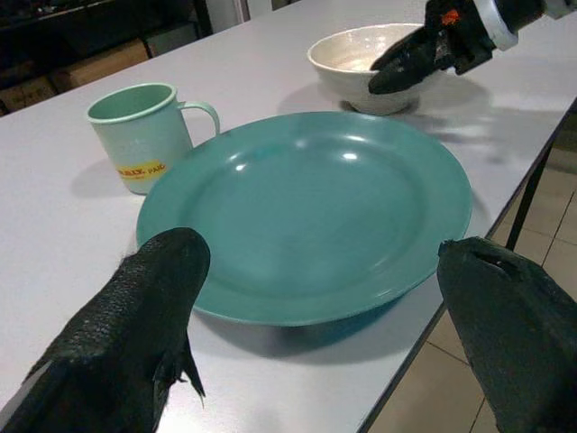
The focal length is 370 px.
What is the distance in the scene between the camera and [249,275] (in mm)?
236

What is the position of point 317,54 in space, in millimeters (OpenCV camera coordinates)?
(28, -183, 408)

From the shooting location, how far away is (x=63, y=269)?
0.926 ft

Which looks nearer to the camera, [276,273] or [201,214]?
[276,273]

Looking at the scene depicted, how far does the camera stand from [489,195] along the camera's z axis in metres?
0.276

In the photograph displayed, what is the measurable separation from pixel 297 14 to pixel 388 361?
2.620ft

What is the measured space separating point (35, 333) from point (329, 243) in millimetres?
202

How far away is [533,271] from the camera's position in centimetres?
7.1

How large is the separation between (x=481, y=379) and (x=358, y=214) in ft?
0.627

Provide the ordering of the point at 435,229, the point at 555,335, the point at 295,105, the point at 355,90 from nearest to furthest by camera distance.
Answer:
1. the point at 555,335
2. the point at 435,229
3. the point at 355,90
4. the point at 295,105

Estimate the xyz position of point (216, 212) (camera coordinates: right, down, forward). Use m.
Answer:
(-0.060, -0.005, 0.293)

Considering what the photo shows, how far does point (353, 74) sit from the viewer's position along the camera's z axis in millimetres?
335

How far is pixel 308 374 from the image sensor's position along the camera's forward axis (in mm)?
194

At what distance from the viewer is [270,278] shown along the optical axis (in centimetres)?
23.4

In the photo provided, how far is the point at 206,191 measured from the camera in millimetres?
307

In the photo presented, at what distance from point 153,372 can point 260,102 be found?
17.07 inches

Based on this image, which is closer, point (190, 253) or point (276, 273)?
point (190, 253)

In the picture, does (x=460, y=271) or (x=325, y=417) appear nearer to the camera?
(x=460, y=271)

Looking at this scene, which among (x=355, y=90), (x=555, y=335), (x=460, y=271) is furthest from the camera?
(x=355, y=90)

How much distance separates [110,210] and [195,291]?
27.7 centimetres

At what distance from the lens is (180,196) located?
29.3 centimetres

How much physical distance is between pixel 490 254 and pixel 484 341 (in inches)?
0.74

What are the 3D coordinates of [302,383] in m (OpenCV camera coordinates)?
(0.005, 0.085, 0.191)
